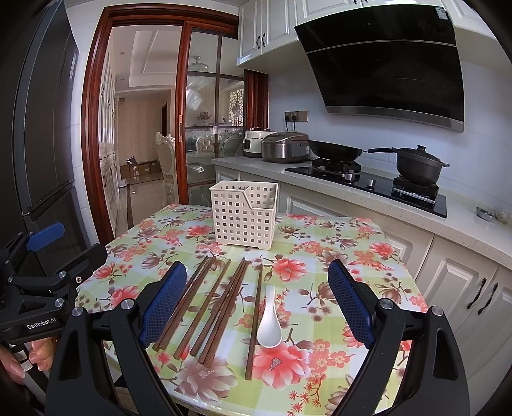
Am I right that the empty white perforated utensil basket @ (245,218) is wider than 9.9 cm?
yep
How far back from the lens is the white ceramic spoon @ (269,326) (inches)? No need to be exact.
10 in
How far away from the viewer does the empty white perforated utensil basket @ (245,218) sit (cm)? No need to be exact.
45 cm
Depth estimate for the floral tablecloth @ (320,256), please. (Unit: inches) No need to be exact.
18 in
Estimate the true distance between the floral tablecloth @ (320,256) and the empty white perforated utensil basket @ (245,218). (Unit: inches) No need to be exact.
8 in
